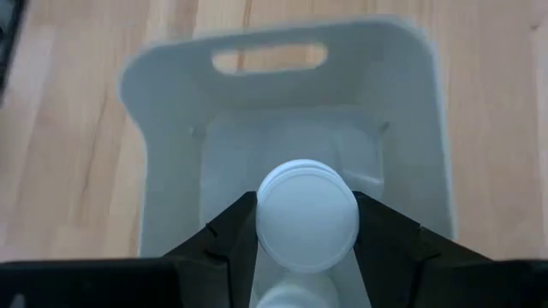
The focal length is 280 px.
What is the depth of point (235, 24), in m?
0.215
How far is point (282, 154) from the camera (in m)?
0.187
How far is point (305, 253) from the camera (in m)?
0.089
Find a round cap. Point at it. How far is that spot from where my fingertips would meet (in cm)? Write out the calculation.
Where the fingertips would meet: at (302, 202), depth ≈ 10.9 cm
Round cap: at (306, 205), depth ≈ 9.0 cm
Ahead = object depth - fingertip depth = 9.0 - 10.9 = -1.9 cm
Right of the fingertips ≈ 0.0 cm
Down from the fingertips ≈ -0.2 cm
Straight-line distance = √(ahead² + right² + down²) = √((-1.9)² + 0.0² + (-0.2)²) = 1.9 cm
